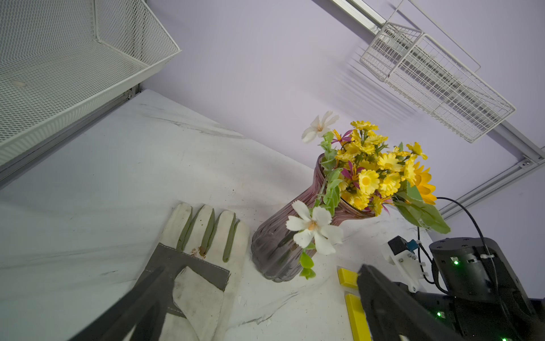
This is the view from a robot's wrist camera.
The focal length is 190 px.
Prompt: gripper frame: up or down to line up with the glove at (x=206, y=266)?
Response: down

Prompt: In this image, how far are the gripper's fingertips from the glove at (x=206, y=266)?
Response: about 25.0 centimeters

